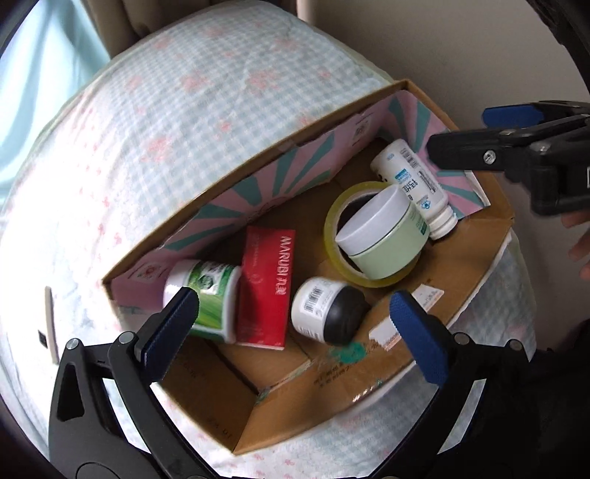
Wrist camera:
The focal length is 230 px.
1. For this image, is the camera closer to the black cap located at (x=331, y=313) or not, when compared with the yellow tape roll located at (x=333, y=220)?
1) No
2) Yes
2)
2. Which one is deeper in the image, the pale green cream jar located at (x=383, y=235) or the pale checked quilt located at (x=184, y=122)?
1) the pale green cream jar
2) the pale checked quilt
2)
3. From the camera, how far is the white pill bottle located at (x=412, y=184)?
1) 19.5 centimetres
2) 40.7 centimetres
3) 176.9 centimetres
4) 84.9 centimetres
1)
4. What is the distance between the pale checked quilt located at (x=184, y=122) and the open cardboard box located at (x=471, y=254), measured point to point?
1) 36.0 centimetres
2) 79.1 centimetres
1)
5. Looking at this photo, what's the depth of the surface at (x=389, y=81)?
1) 29.3 centimetres
2) 20.3 centimetres
3) 42.3 centimetres
1)
6. Which lies at the greater depth: the green-labelled bottle located at (x=210, y=294) or the red MARUBI carton located at (x=267, y=287)?
1) the green-labelled bottle
2) the red MARUBI carton
2)
7. How far back from the lens is the open cardboard box located at (x=471, y=254)?
1) 7.5 centimetres
2) 15.4 centimetres
2)
